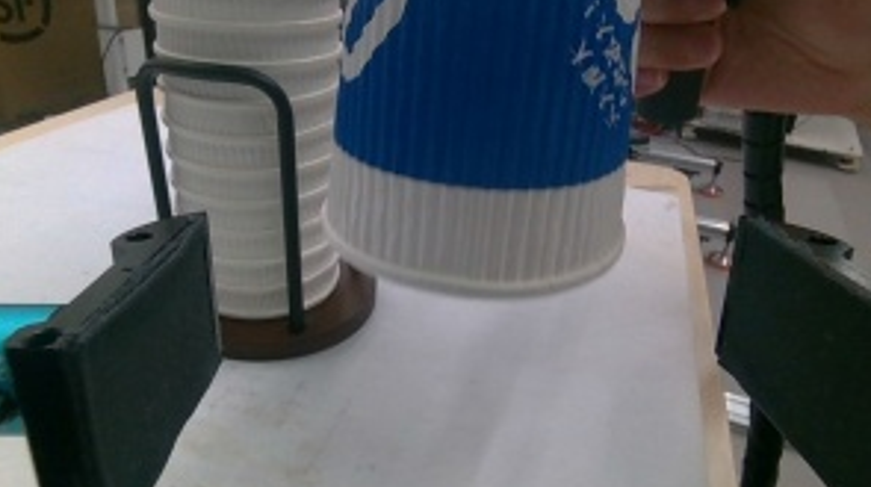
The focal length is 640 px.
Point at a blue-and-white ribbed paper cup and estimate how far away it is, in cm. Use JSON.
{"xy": [485, 101], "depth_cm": 11.6}
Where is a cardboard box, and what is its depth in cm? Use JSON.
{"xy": [16, 22], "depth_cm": 217.2}
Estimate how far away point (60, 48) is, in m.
2.325
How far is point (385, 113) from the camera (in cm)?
12.4
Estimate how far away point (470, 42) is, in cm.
11.3
